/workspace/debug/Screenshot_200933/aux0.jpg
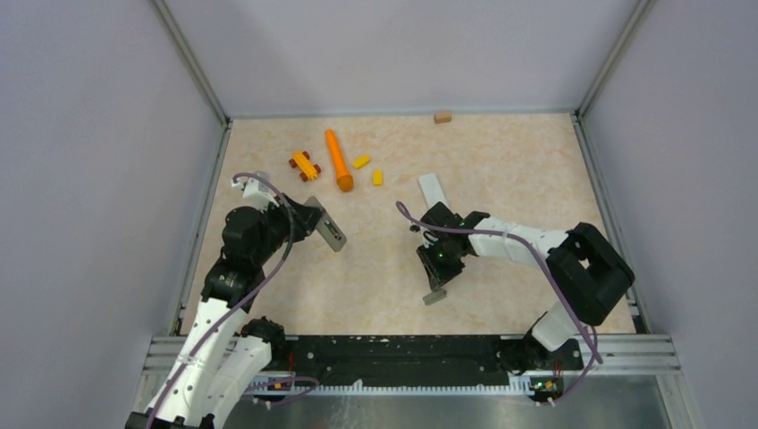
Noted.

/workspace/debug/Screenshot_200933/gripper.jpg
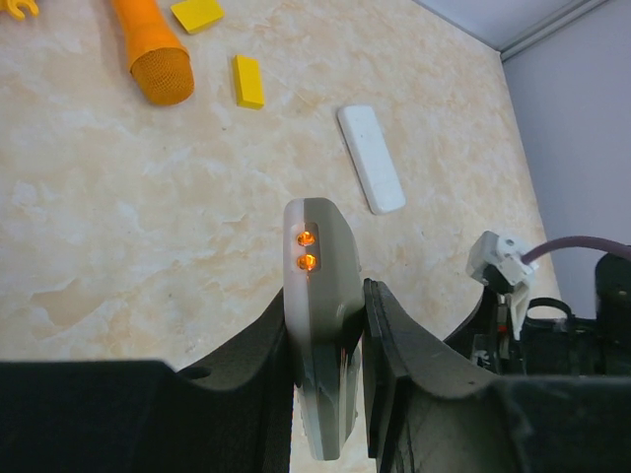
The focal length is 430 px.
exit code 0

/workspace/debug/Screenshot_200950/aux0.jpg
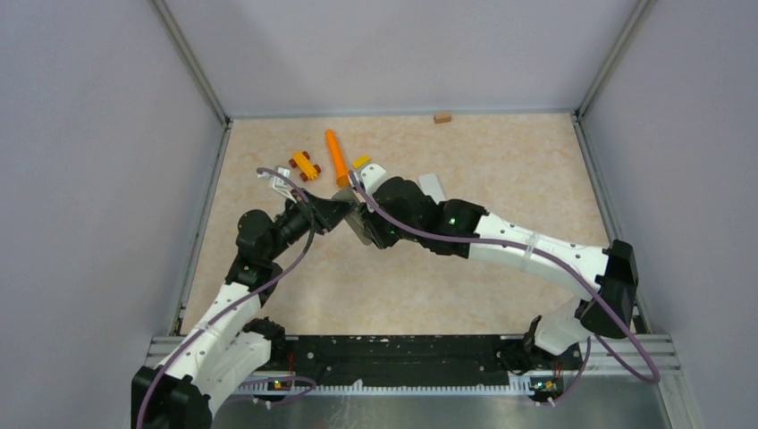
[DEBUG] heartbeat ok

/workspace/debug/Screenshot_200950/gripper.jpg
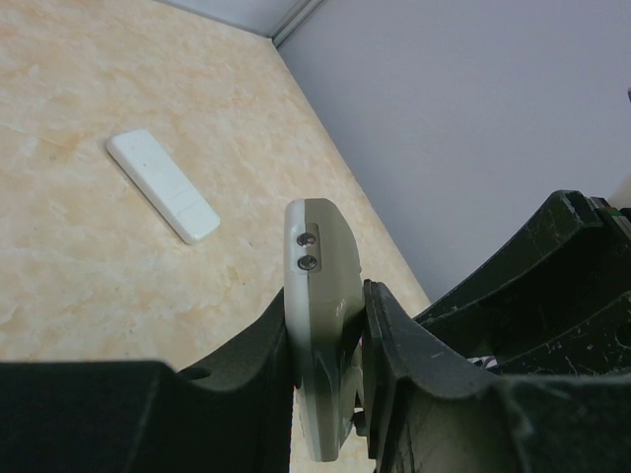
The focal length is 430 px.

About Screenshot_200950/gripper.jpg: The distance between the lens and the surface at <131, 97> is 0.504 m.
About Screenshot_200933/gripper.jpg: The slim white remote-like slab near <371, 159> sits 0.500 m from the camera.
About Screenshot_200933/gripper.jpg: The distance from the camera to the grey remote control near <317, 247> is 0.117 m.
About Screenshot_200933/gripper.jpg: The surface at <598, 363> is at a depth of 0.315 m.
